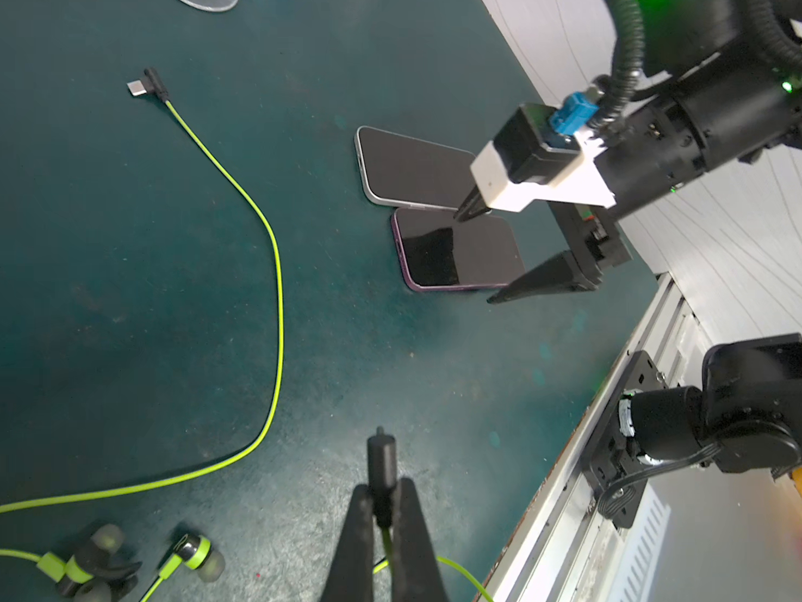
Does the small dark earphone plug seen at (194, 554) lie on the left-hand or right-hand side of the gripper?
Left
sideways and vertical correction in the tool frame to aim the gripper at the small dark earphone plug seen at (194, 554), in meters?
0.084 meters to the left, 0.087 meters down
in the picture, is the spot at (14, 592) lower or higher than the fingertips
Lower
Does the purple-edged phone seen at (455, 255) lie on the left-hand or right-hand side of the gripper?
Right
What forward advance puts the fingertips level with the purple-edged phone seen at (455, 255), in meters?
Approx. 0.255 meters
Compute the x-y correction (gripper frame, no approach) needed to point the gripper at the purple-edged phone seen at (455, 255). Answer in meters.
0.074 meters to the right, 0.029 meters down
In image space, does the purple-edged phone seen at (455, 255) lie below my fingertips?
No
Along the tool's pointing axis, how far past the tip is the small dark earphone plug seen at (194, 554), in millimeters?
Approx. 39 millimeters
